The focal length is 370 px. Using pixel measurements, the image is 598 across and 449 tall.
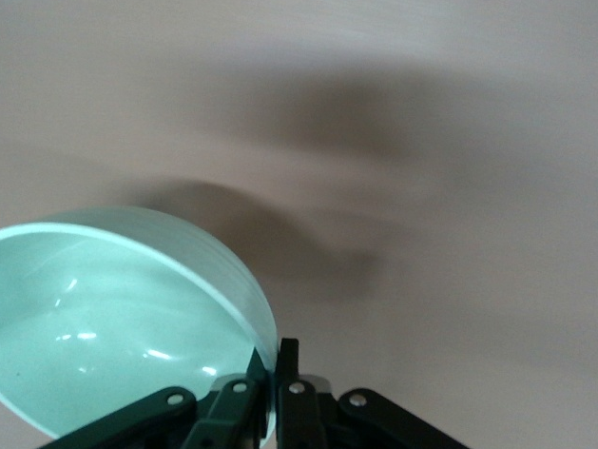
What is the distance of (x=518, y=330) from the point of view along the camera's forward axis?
0.656ft

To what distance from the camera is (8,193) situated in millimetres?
219

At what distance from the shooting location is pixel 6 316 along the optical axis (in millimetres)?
150

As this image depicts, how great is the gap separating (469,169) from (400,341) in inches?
4.21

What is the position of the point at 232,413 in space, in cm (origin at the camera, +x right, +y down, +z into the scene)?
(-1.9, 5.4, 10.4)

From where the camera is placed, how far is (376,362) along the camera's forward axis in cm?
22.5

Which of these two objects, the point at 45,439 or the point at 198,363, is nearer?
the point at 198,363

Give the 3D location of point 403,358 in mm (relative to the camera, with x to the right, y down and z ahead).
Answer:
(63, 81, 220)

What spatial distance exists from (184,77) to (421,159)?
0.388 ft

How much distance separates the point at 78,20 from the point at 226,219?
11.6 centimetres

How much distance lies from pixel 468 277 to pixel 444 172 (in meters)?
0.059

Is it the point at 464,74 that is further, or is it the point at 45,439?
the point at 45,439

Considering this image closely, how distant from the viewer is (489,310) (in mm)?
198

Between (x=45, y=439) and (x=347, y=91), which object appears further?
(x=45, y=439)

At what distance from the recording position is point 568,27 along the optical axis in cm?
14.3

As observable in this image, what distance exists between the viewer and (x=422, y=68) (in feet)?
0.514

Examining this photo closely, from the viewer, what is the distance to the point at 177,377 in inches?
7.36

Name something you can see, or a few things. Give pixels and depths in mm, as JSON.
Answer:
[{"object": "bowl wall", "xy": [120, 311], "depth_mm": 179}]
